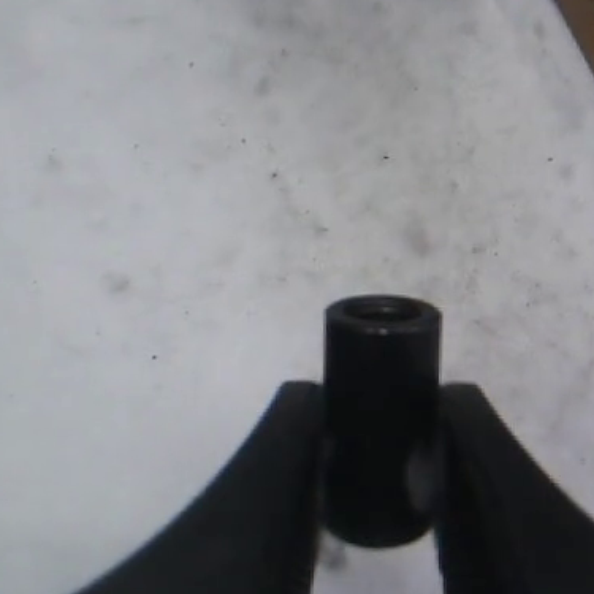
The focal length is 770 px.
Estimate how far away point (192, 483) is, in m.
0.322
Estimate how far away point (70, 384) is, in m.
0.318
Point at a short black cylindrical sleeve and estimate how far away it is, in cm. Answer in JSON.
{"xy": [380, 361], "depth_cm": 10.9}
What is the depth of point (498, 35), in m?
0.395
